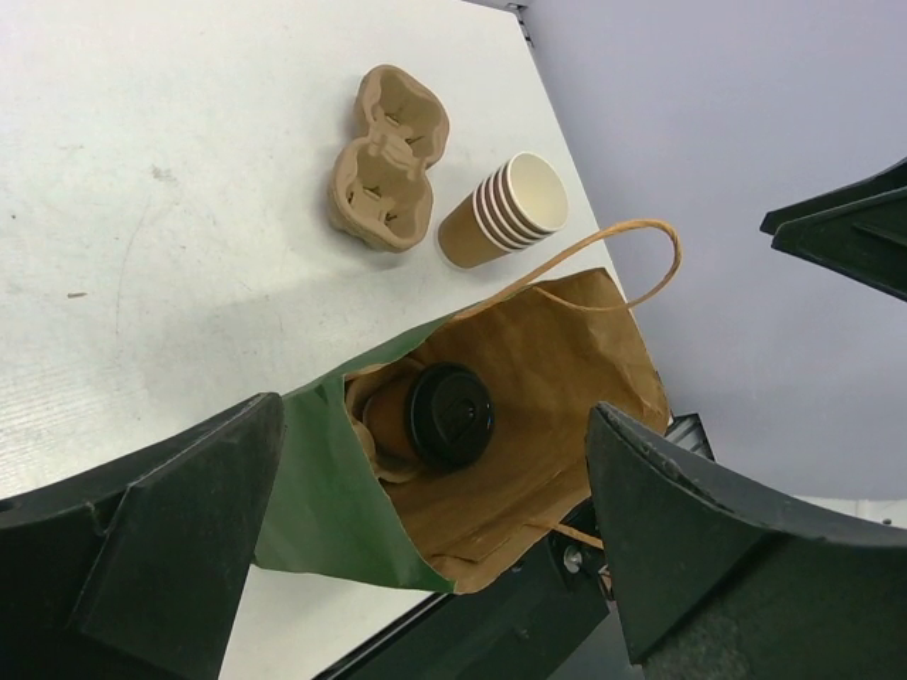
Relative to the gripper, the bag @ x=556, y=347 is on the right.
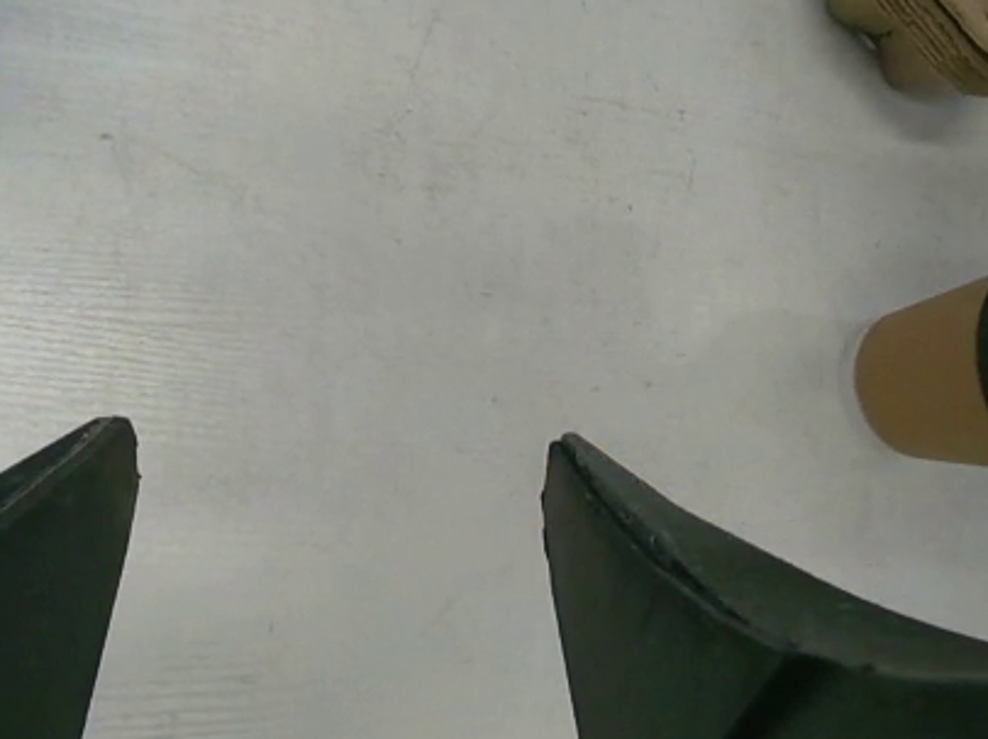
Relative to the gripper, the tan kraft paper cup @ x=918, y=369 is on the right.
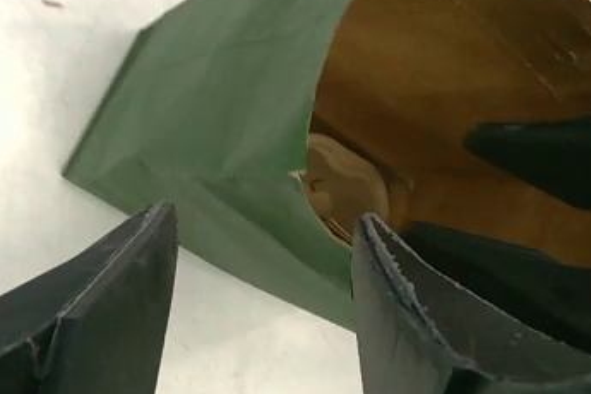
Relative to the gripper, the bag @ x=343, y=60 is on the right.
